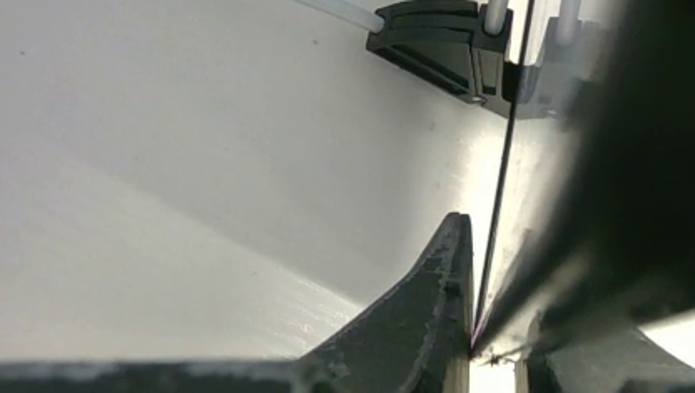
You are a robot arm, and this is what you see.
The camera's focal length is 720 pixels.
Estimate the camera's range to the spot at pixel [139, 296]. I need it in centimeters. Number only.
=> 18.1
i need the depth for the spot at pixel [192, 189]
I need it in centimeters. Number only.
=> 18.9
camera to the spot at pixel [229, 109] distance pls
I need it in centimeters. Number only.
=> 19.6
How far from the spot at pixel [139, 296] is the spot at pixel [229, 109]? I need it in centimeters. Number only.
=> 5.0
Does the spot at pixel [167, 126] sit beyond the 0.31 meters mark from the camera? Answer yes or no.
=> No.
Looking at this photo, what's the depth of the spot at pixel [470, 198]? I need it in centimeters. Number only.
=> 22.8
